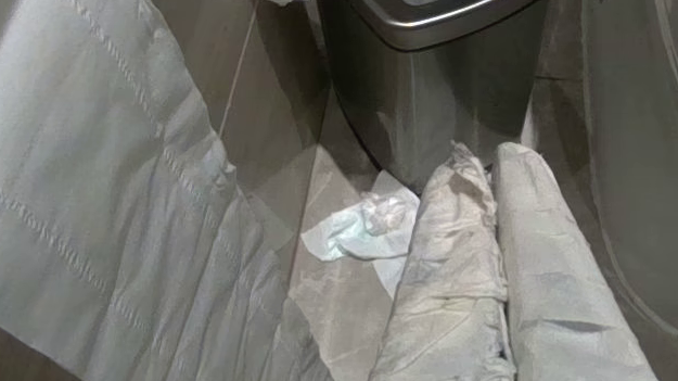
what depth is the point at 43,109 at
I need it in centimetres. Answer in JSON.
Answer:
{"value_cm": 18.1}
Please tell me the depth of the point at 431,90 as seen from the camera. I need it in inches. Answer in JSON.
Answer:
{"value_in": 25.0}
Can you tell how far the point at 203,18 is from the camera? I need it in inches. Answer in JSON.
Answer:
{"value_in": 21.1}
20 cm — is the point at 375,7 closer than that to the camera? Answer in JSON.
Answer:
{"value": false}
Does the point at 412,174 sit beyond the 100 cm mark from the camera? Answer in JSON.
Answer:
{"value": false}
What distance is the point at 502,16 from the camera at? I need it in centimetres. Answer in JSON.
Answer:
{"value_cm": 57.4}
